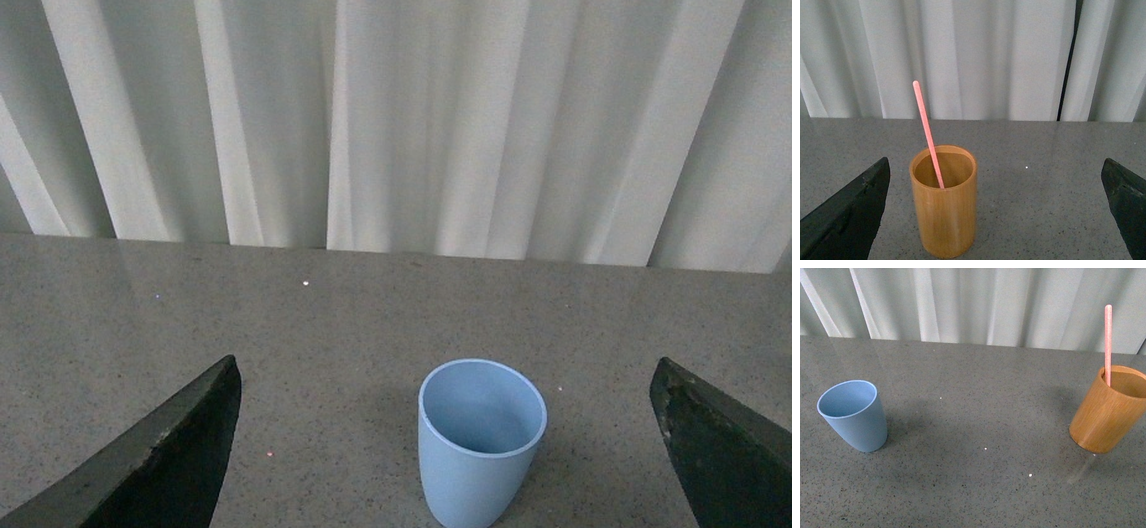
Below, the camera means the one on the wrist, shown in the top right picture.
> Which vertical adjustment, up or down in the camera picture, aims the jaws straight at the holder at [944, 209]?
down
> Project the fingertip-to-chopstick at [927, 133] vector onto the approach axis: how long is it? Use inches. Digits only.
8
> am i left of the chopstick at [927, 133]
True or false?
false
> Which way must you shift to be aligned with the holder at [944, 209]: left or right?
left
